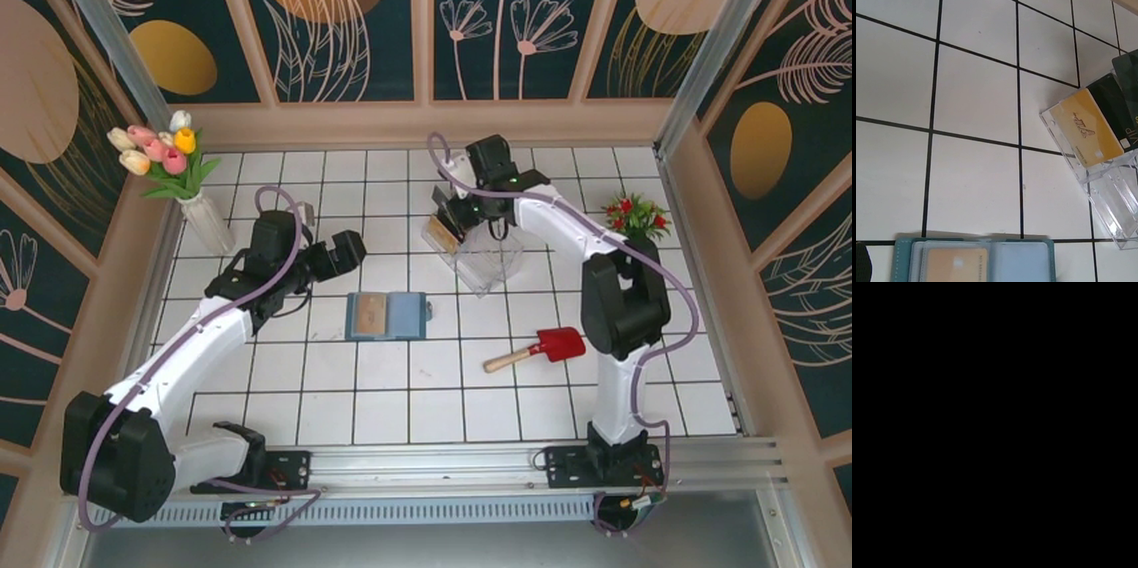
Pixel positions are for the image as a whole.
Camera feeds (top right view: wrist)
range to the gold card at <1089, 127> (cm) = 33.0
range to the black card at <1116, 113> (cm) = 31.8
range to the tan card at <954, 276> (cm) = 23.4
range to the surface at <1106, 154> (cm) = 32.8
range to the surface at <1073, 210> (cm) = 32.9
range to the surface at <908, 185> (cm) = 24.9
